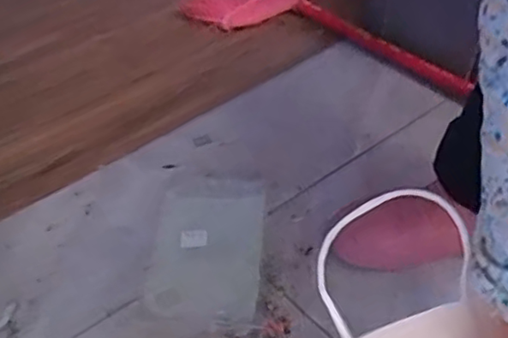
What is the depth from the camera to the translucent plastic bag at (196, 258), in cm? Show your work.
Opposite edges: (205, 177), (206, 321)
Actual span across the line of sight ≈ 18.2 cm
Span in the image = √((206 − 205)² + (321 − 177)²) = 144 px
Focal length ≈ 610 px
Depth = focal length × actual span / span in the image = 610 × 18.2 / 144 = 77.1 cm
